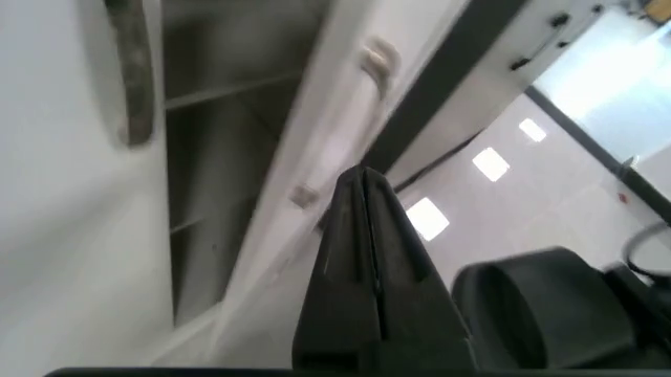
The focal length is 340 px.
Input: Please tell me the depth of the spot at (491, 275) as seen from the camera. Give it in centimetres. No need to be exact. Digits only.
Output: 28
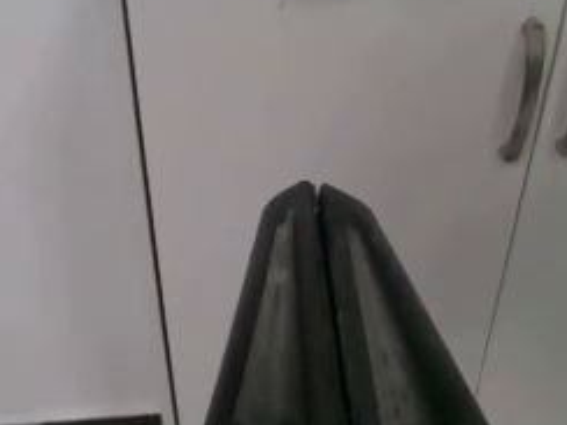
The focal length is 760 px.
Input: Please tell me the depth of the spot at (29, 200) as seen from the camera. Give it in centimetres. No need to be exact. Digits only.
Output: 55
